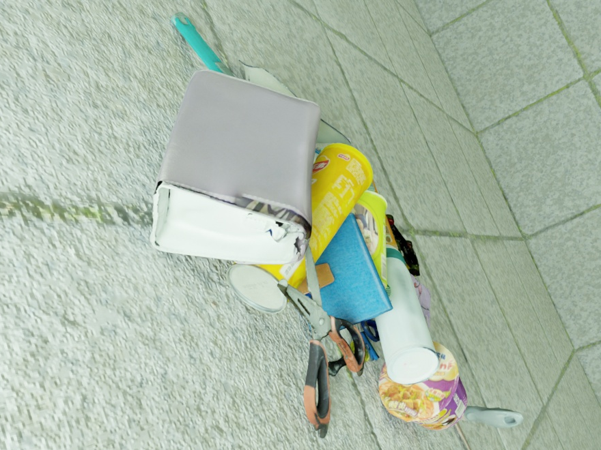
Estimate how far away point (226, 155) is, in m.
0.573
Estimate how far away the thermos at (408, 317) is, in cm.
85.9
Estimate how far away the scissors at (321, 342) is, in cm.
66.2
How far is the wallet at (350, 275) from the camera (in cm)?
75.7
